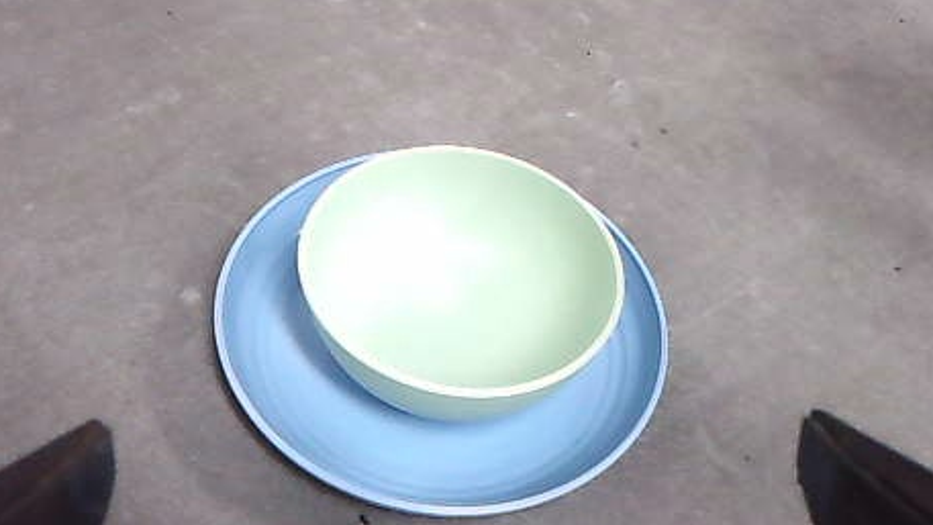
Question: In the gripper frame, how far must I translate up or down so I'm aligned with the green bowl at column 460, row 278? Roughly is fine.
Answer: Down by 11 cm

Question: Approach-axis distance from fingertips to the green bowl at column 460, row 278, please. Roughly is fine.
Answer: About 30 cm

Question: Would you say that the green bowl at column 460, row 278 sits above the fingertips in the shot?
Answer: Yes

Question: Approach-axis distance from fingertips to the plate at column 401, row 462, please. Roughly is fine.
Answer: About 22 cm

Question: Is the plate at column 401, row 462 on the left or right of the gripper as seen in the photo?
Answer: Left

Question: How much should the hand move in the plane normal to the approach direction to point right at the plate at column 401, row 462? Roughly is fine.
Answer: Left by 3 cm; down by 16 cm

